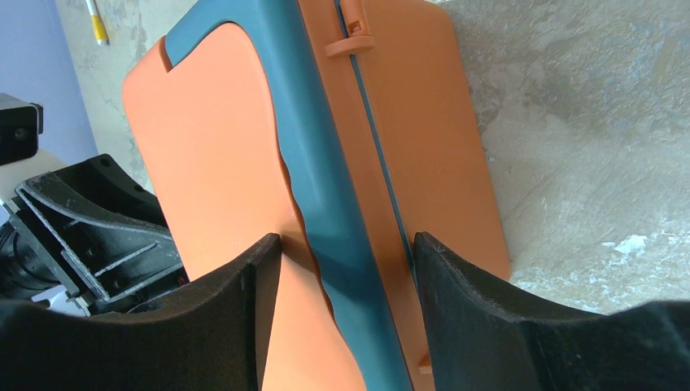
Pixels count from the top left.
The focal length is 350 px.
**Question:** how far past point x=613, y=84 is point x=533, y=199, depth-wise
**Answer:** About 4.4 centimeters.

**Question:** how far past point x=446, y=54 is point x=501, y=204, depth-wise
**Answer:** About 3.7 centimeters.

**Question:** Would you say point x=291, y=217 or point x=447, y=262 is farther from the camera?
**Answer:** Point x=291, y=217.

**Question:** What distance separates point x=291, y=372 from the camera?
**Answer:** About 17.1 centimeters.

**Question:** how far is point x=291, y=217 from point x=501, y=204 in real life
**Answer:** About 16.9 centimeters.

**Question:** Estimate the distance that separates point x=447, y=262 and point x=291, y=372.
**Answer:** About 10.9 centimeters.

